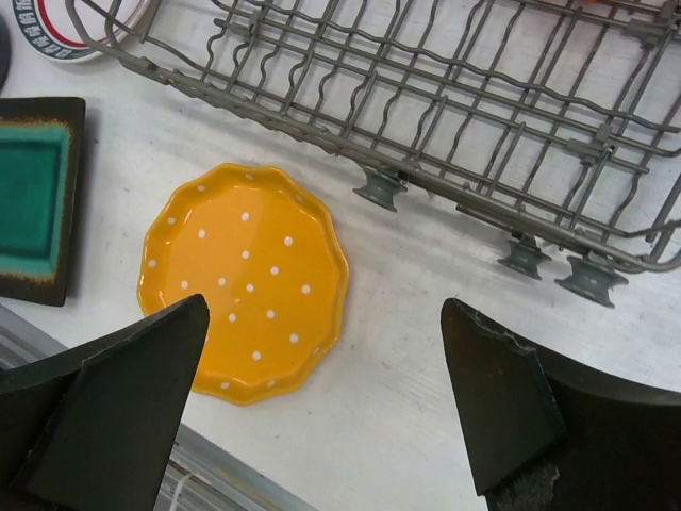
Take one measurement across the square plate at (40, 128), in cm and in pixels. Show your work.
Real size ≈ 20.7 cm
Edges: (42, 98), (42, 302)
Size in the image = 302 − 98 = 204 px
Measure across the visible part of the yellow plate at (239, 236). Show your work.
Real size ≈ 19.0 cm
Edges: (185, 184), (309, 373)
Size in the image = √((309 − 185)² + (373 − 184)²) = 226 px
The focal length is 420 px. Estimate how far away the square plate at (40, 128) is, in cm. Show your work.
Distance from the camera = focal length × real size ÷ size in the image = 420 × 20.7 ÷ 204 = 42.6 cm
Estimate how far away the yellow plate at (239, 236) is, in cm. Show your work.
Distance from the camera = focal length × real size ÷ size in the image = 420 × 19.0 ÷ 226 = 35.3 cm
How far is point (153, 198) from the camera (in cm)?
39.8
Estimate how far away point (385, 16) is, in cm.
32.8
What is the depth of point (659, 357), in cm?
26.6
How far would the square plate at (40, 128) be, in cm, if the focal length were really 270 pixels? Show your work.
Distance from the camera = focal length × real size ÷ size in the image = 270 × 20.7 ÷ 204 = 27.4 cm
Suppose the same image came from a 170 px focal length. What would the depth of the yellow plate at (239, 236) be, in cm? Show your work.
Distance from the camera = focal length × real size ÷ size in the image = 170 × 19.0 ÷ 226 = 14.3 cm
